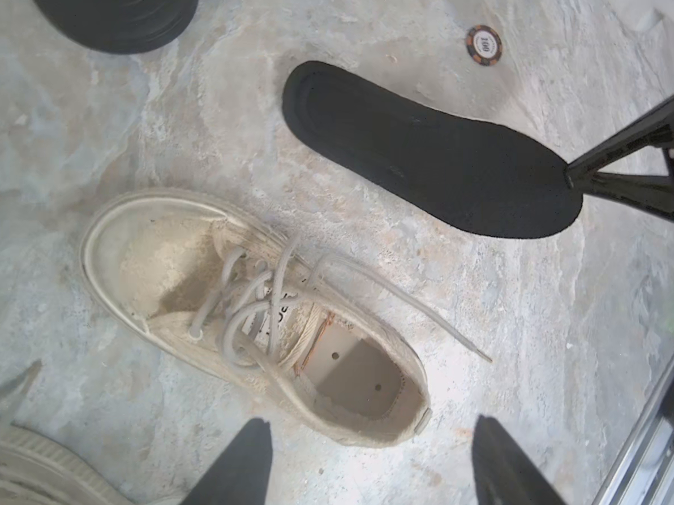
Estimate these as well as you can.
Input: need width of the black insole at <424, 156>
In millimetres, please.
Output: 80
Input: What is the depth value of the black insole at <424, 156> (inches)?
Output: 12.6
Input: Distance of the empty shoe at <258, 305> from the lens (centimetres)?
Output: 20.4
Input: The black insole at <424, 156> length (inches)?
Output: 9.6
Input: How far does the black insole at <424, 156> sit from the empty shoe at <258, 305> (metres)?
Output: 0.180
